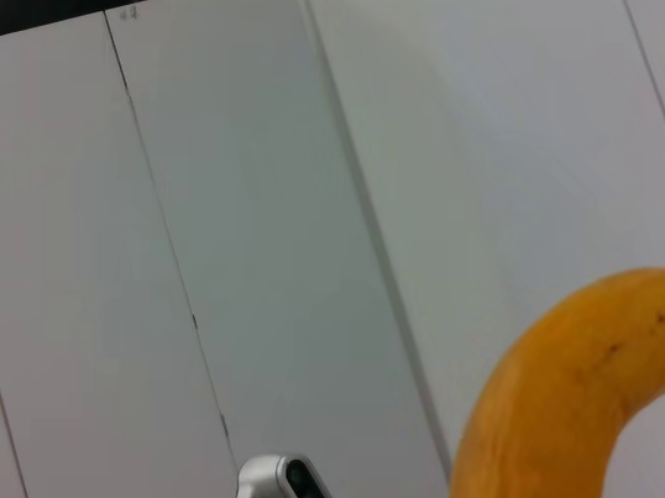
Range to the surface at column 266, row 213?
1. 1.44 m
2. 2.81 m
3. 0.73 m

1

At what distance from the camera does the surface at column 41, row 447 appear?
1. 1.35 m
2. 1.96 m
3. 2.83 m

1

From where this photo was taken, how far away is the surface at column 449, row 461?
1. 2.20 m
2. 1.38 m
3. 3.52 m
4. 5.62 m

2

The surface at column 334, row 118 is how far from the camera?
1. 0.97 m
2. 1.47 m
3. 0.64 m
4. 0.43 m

2

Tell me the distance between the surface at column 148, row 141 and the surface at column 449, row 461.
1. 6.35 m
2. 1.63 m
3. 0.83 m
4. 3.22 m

3

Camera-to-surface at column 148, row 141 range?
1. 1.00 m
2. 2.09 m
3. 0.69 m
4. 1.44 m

4

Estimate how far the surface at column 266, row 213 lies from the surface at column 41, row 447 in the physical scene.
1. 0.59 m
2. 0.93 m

1

